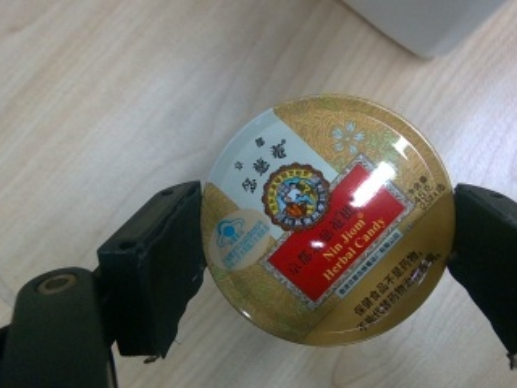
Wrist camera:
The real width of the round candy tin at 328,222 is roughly 6.5 centimetres.
